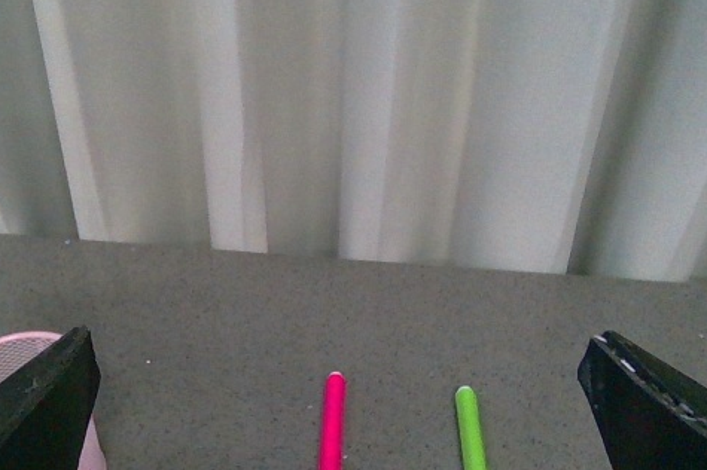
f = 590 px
1. Please say distance from gripper finger tip until the pink pen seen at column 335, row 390.
38 centimetres
2. Which direction along the image's vertical axis must the gripper shift to point at the green marker?
down
3. How far across, left or right, is the green marker from the jaws?
right by 13 centimetres
4. how far do the fingers have to go forward to get to the green marker
23 centimetres
